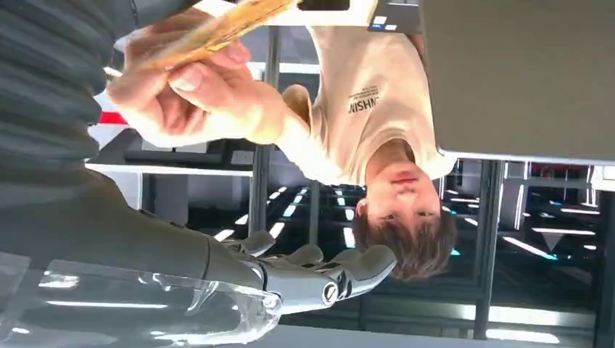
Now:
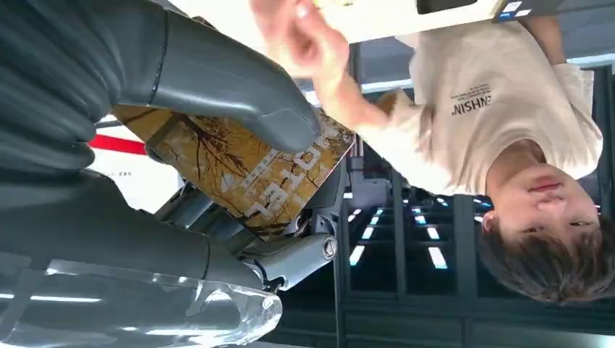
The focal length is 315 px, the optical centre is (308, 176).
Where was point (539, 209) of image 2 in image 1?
[396, 199]
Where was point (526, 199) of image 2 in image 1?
[389, 190]
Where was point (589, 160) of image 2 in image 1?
[444, 161]
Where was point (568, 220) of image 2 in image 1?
[416, 210]
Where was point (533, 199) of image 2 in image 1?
[393, 191]
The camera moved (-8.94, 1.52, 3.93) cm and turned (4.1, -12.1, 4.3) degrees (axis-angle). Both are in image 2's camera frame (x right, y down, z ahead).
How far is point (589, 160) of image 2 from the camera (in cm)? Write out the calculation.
Match in image 1: (444, 161)
Lens distortion: small
Corrected for the turn = (444, 161) rotated by (-4.1, 12.1, -4.3) degrees = (531, 169)
Parallax in x = 531 − 589 = -58 px
Pixels from centre = 531 − 308 = 223 px
Depth = (focal length × move right − pixels from centre × move ahead) ÷ parallax = (315 × (-8.94) − 223 × 3.93) ÷ (-58) = (-2816.1 − 876.39) ÷ (-58) = -3692.49 ÷ (-58) = 63.7 cm
